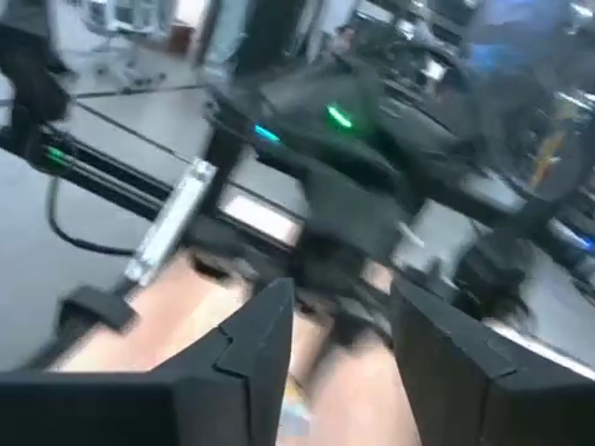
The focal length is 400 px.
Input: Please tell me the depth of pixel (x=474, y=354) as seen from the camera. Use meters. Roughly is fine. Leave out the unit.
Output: 0.06
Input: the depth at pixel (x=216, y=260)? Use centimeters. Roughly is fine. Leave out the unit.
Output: 29
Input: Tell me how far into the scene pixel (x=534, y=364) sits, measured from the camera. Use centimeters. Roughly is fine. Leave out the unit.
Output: 6
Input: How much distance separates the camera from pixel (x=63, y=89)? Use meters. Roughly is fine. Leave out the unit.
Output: 0.49
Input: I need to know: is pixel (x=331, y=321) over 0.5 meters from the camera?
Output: No.
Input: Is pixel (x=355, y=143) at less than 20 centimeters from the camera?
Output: No.
